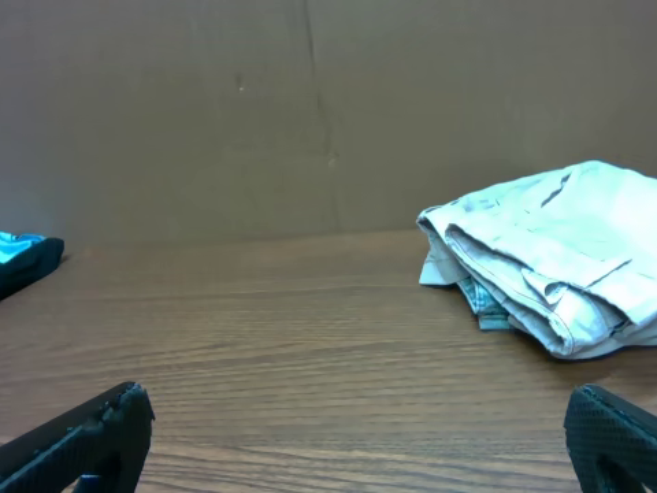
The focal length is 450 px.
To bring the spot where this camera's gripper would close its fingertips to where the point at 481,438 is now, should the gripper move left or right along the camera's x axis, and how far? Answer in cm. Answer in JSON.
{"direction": "right", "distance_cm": 9.9}

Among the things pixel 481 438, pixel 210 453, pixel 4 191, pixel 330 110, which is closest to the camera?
pixel 481 438

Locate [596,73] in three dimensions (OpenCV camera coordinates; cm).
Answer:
(31.0, -20.1, 49.0)

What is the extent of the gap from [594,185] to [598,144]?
0.353ft

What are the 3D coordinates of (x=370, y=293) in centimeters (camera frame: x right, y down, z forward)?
(4.7, 5.2, 49.2)

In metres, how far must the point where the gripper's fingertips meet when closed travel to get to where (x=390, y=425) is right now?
0.25

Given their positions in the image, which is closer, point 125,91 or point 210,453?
point 210,453

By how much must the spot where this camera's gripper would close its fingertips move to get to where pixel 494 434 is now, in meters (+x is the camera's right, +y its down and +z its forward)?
(0.109, 0.095, 0.204)

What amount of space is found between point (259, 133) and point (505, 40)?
0.33m

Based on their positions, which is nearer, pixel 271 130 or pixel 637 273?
pixel 637 273

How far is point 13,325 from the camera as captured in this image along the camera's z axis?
0.56m

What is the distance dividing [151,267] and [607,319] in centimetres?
56.7

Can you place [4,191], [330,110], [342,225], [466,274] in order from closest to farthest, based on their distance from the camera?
[466,274], [330,110], [342,225], [4,191]

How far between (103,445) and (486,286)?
1.189 feet

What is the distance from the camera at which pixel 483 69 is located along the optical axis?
1.675ft

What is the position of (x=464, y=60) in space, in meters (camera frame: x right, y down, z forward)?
(0.160, -0.218, 0.509)

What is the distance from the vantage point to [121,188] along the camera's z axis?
27.07 inches

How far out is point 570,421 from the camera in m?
0.09

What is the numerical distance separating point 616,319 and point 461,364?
0.406 ft

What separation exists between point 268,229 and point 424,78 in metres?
0.31

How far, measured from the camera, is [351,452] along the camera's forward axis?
0.31 meters

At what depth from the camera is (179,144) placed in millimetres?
631

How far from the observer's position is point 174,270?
62.7cm

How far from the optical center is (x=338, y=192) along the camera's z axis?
62.3 cm

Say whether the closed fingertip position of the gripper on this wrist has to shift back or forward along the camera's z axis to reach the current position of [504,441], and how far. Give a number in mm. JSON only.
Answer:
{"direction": "forward", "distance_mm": 198}

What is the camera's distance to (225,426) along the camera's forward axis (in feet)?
1.15

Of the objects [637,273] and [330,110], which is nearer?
[637,273]
